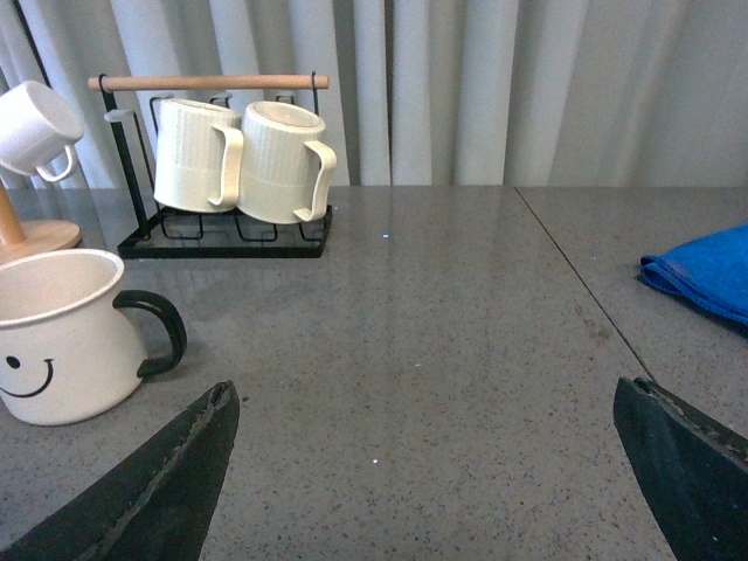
Input: I need to center on the cup at (x=74, y=357). Shift left or right?
Output: left
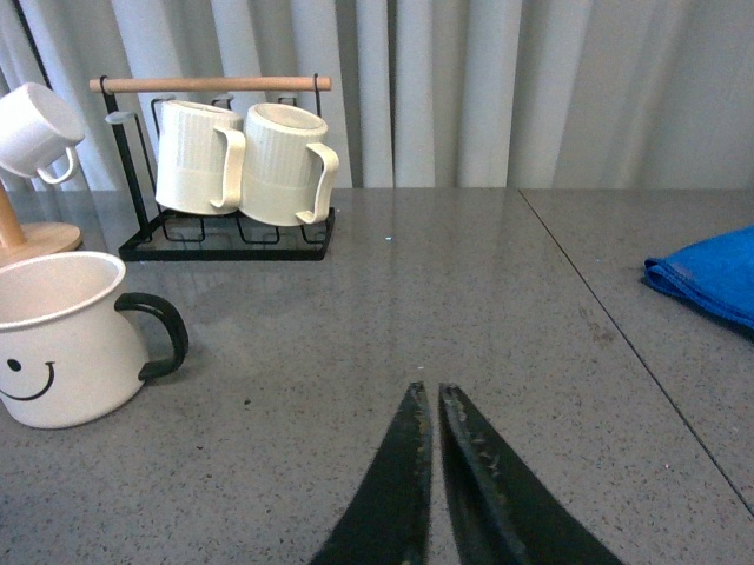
Input: I need to center on the blue cloth at (x=710, y=273). Shift left or right?
Output: right
